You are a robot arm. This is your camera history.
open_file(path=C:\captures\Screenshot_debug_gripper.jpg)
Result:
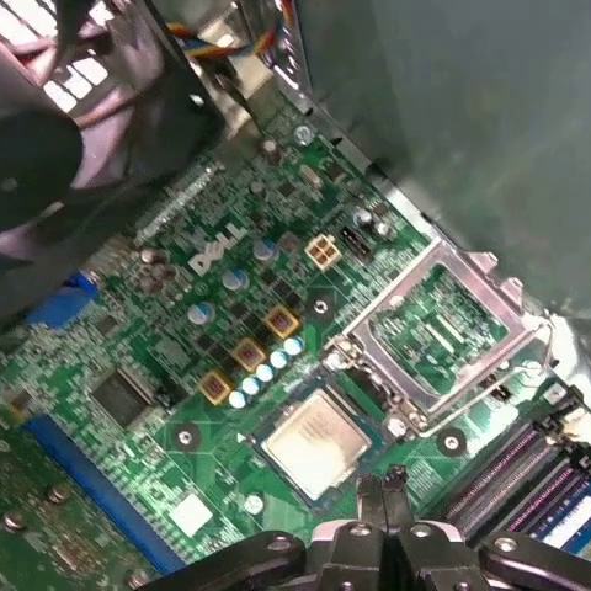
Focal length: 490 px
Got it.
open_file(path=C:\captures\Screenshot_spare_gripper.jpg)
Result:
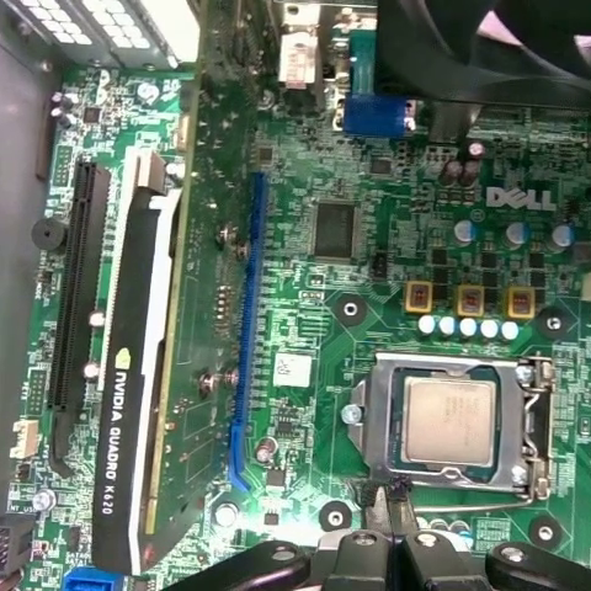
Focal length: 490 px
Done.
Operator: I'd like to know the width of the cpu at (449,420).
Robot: Approx. 32 mm.
